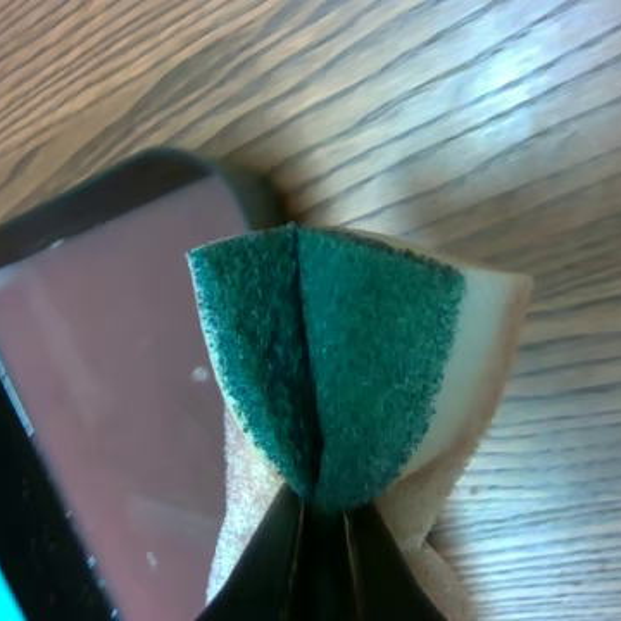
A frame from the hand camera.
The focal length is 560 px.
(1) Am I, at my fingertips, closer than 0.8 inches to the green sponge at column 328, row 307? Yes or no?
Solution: no
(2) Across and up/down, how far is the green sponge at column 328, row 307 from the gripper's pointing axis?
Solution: 0.1 inches right, 1.4 inches up
